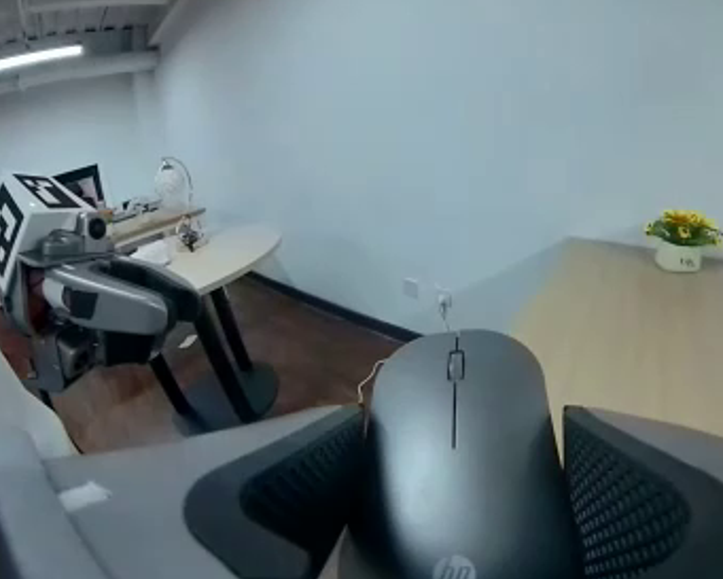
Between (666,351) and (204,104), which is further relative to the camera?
(204,104)

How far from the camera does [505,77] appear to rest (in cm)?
84.4

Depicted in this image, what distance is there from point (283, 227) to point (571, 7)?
6.575ft

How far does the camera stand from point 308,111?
5.201 ft

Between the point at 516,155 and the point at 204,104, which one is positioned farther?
the point at 204,104

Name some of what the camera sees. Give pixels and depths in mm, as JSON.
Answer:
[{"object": "black computer mouse", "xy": [459, 514], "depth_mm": 68}]

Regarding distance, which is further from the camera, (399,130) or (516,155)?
(399,130)

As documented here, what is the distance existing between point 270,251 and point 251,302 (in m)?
1.524

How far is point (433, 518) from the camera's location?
7.0cm

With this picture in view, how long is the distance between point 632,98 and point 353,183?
49.43 inches

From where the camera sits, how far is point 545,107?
793 mm

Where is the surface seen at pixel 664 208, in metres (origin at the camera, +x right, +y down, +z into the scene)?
(0.884, -0.231, 0.647)

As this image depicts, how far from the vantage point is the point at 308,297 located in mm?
2367

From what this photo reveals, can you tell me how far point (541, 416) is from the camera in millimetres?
83

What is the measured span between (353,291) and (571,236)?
4.248 feet

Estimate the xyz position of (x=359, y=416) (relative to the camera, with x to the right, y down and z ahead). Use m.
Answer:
(-0.002, 0.038, 0.096)

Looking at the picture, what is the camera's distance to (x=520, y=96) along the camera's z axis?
2.741 ft

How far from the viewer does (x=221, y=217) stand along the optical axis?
9.655 feet
